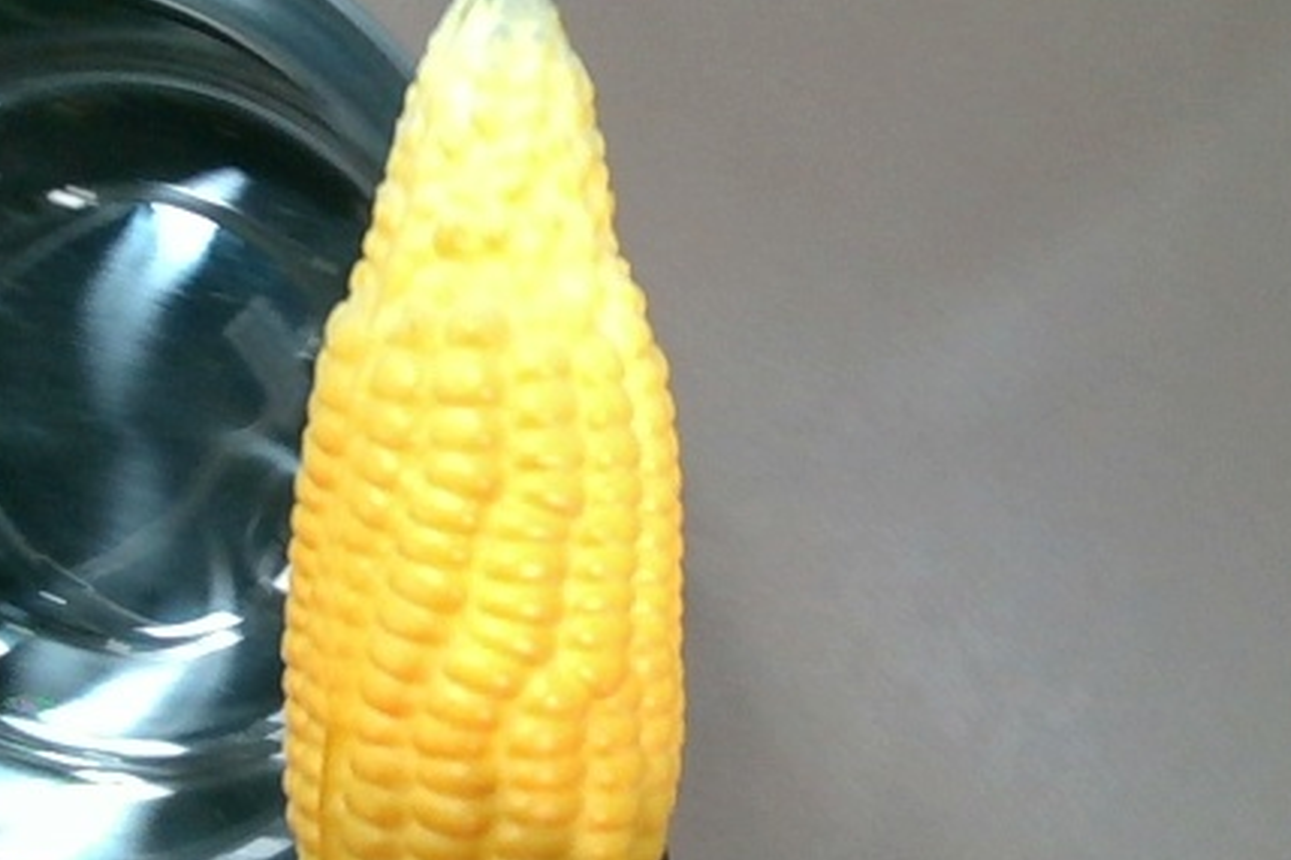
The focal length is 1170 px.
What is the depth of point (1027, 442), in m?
0.380
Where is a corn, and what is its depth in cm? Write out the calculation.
Position in the image: (481, 644)
Edge pixels: (294, 576), (680, 576)
Apparent span = 680 - 294 = 386 px
Physical span ≈ 3.8 cm
Distance from the camera = focal length × physical span / apparent span = 1170 × 3.8 / 386 = 11.5 cm
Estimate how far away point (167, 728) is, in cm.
34.4
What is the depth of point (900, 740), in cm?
39.0
